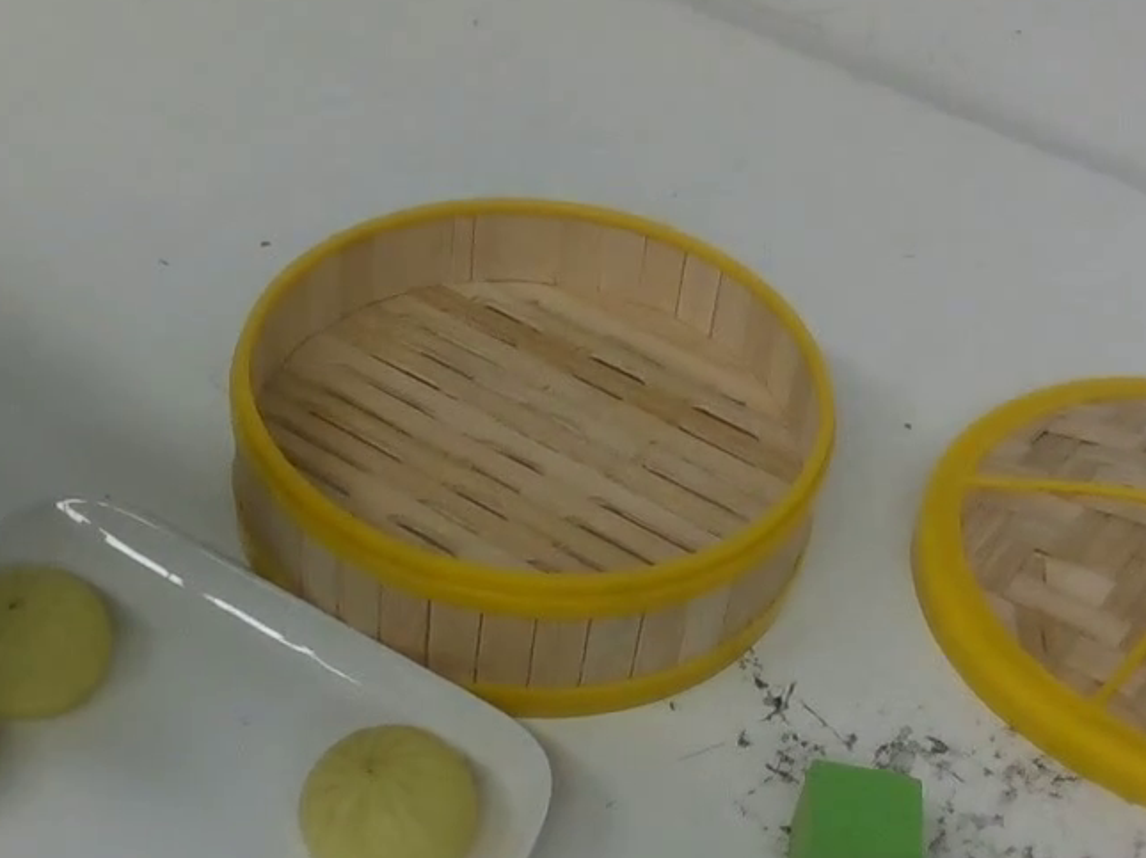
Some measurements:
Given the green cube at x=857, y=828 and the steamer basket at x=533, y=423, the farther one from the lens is the steamer basket.
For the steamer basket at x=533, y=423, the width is 8.8 inches.
